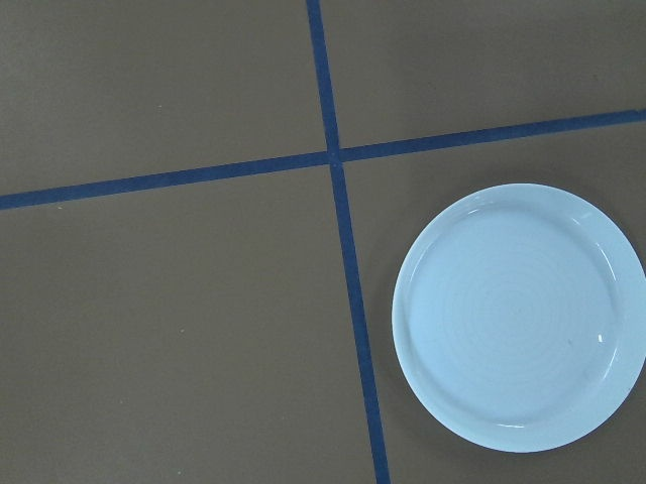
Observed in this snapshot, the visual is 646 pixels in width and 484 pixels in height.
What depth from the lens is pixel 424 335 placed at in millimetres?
349

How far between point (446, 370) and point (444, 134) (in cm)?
17.7

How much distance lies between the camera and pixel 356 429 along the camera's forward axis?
349 millimetres

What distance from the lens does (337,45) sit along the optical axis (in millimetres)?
359

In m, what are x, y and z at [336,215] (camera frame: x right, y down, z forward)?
(0.010, -0.027, 0.354)

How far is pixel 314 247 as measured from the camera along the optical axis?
35.3cm

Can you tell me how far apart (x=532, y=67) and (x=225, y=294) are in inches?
11.46

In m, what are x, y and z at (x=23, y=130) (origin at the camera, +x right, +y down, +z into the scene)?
(-0.219, -0.088, 0.347)

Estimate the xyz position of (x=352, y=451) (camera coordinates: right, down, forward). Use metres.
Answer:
(0.022, 0.147, 0.348)

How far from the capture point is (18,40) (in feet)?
1.145

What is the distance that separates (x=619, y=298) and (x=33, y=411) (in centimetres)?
43.6

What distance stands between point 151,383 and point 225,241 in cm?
11.6

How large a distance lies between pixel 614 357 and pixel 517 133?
182mm

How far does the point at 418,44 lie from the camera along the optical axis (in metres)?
0.362

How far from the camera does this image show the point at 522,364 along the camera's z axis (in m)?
0.352

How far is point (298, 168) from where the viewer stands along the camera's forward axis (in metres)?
0.355

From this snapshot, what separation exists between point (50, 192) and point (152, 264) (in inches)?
3.59

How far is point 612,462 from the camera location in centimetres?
35.5
